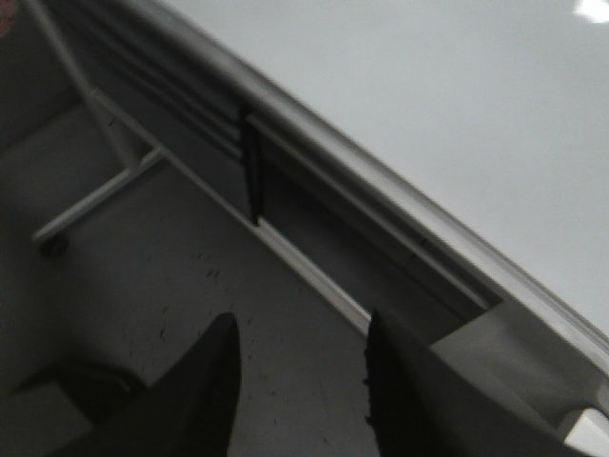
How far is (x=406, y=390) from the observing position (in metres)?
0.085

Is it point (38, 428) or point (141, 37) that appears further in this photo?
point (38, 428)

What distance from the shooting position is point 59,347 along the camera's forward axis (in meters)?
1.045

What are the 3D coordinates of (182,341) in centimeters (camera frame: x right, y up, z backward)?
(-28.9, -28.1, -107.3)

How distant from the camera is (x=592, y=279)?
27.1 centimetres

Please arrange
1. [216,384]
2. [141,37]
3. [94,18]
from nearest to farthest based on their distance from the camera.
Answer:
[216,384]
[141,37]
[94,18]

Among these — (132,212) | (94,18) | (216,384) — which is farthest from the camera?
(132,212)

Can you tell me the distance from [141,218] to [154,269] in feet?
0.485

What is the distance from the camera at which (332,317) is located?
3.677 ft

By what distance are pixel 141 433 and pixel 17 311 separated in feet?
3.967

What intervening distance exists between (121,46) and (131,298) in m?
0.697

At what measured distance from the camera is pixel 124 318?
1086 mm

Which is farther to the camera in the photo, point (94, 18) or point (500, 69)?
point (94, 18)

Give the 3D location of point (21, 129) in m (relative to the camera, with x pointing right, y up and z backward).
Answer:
(-0.755, 0.233, -1.238)

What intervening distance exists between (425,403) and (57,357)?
114.9 cm

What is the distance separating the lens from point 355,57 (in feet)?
1.020

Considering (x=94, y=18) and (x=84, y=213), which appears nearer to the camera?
(x=94, y=18)

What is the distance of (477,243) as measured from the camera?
0.303 m

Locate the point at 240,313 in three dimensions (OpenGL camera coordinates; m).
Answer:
(-0.162, -0.227, -1.112)

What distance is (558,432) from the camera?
41.0 cm

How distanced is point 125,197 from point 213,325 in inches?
47.11

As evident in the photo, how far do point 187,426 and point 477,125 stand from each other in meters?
0.258

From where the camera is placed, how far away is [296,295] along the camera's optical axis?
1.139 meters
